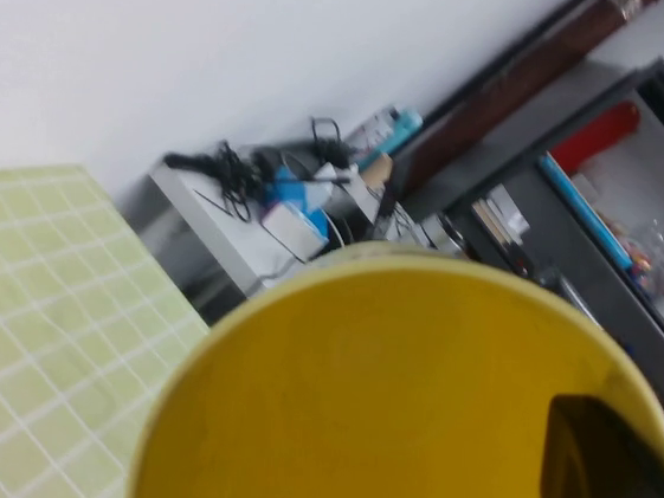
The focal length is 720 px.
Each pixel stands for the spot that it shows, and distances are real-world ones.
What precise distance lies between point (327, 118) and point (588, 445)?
1458 millimetres

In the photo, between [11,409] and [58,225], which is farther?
[58,225]

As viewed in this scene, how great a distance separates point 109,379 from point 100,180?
1.166 ft

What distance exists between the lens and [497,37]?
2.121 meters

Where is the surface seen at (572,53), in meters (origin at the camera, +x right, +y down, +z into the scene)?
(0.821, -0.668, 2.494)

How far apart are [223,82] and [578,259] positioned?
197.8 cm

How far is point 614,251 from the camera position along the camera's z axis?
98.98 inches

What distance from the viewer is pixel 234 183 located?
3.718ft

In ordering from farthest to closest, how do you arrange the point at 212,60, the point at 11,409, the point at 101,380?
1. the point at 212,60
2. the point at 101,380
3. the point at 11,409

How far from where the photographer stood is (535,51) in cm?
251.2

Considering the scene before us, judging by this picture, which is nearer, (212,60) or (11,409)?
(11,409)

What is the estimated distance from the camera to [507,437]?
15.5 centimetres

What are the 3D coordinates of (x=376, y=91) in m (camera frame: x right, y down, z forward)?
(0.102, -0.358, 1.645)

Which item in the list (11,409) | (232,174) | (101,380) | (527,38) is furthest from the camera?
(527,38)

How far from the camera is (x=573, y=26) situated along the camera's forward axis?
2.449 meters

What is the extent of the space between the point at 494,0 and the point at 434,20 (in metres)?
0.301

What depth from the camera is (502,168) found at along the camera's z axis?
2570 mm

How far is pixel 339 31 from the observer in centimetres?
109.7

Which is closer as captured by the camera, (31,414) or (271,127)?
(31,414)

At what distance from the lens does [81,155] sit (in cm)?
80.6

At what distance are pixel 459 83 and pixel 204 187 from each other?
4.999 feet

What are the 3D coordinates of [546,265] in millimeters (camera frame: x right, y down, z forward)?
(780, 61, 2626)

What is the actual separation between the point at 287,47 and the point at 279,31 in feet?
0.217
